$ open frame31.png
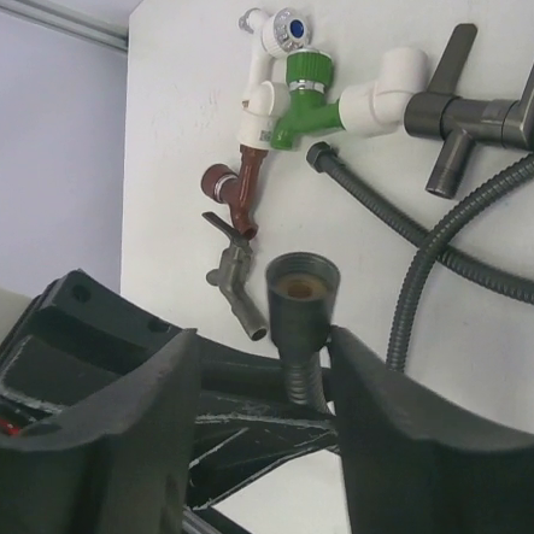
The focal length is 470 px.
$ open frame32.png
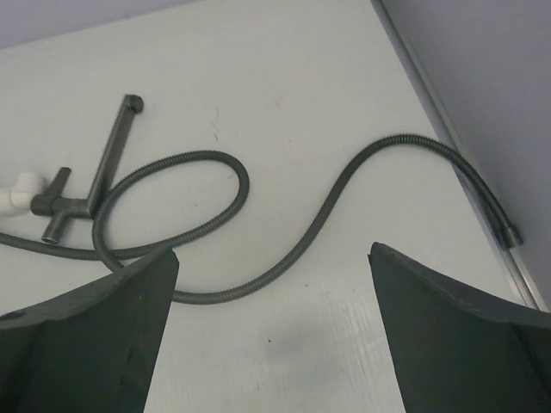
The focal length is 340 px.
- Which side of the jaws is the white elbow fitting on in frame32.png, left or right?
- Left
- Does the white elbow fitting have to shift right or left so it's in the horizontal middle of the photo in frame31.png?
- Left
